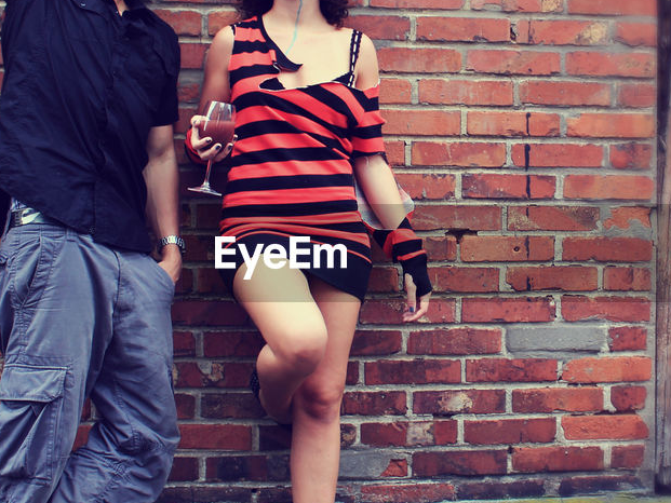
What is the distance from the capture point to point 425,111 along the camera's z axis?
2.56 m

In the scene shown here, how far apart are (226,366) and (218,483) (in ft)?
1.23

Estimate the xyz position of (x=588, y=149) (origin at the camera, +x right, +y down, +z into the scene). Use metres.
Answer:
(0.83, -0.33, 2.57)

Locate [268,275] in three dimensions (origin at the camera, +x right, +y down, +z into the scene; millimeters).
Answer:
(-179, 66, 2199)

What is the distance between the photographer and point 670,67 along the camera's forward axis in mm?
2528

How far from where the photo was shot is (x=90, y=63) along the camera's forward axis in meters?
2.13

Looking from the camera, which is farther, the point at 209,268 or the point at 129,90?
the point at 209,268

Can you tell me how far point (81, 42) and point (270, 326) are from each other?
35.0 inches

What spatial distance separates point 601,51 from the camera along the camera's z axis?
256 centimetres

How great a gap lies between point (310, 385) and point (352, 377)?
13.7 inches

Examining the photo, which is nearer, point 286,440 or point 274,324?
point 274,324

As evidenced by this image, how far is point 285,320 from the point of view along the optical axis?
2.15m

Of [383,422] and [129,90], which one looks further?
[383,422]

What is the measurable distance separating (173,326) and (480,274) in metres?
0.99

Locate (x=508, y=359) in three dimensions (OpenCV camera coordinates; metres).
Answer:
(0.57, 0.36, 2.60)

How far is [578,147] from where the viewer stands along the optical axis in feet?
8.42

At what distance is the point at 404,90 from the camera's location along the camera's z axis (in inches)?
101

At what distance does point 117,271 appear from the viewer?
2.15 m

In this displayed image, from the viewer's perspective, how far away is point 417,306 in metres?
2.35

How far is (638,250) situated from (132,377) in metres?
1.62

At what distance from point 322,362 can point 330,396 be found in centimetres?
11
